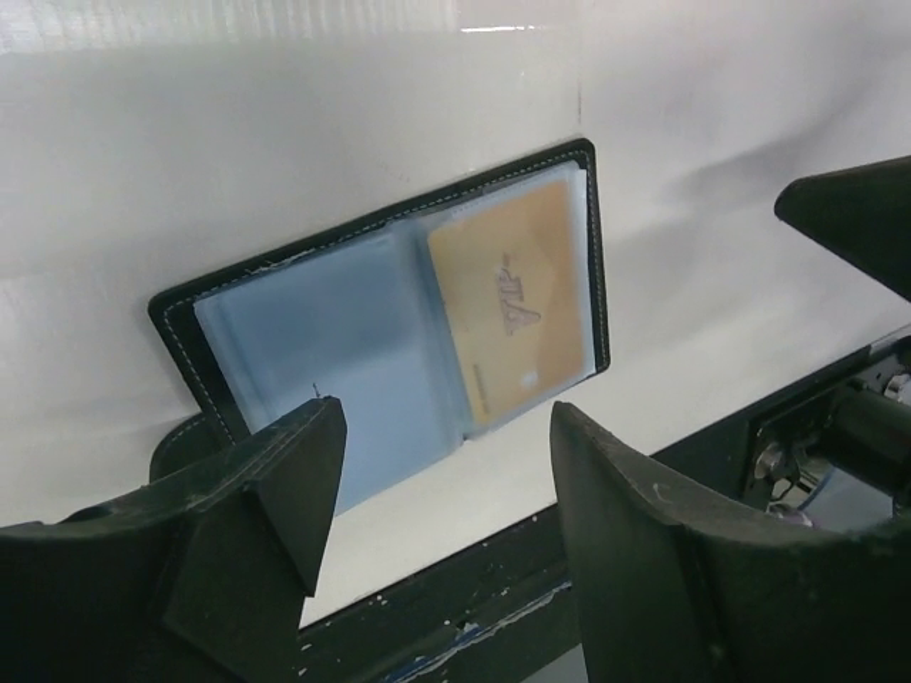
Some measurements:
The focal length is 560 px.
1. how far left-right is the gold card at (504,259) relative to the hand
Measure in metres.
right: 0.019
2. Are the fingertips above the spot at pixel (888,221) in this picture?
no
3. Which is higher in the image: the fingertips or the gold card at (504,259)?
the gold card at (504,259)
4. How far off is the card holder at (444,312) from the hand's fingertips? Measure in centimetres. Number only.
5.5
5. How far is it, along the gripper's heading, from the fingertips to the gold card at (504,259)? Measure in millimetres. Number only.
68
